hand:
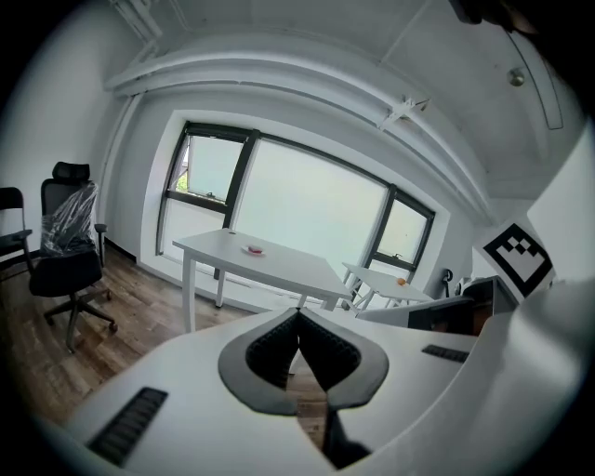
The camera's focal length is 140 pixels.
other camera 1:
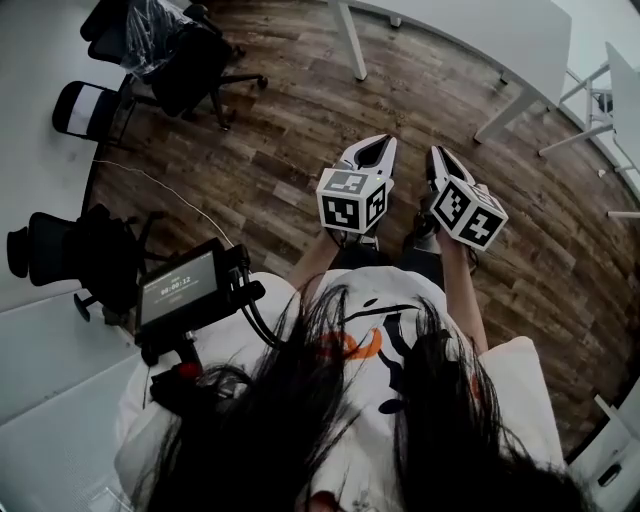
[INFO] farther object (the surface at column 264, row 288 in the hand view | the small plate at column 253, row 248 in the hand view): the surface at column 264, row 288 in the hand view
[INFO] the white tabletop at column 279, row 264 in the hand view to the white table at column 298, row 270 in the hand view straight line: 110mm
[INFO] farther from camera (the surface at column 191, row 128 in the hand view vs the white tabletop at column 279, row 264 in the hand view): the surface at column 191, row 128 in the hand view
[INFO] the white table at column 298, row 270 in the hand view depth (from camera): 750mm
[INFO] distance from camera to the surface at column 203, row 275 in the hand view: 1432mm
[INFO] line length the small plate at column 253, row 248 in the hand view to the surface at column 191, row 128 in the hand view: 1739mm
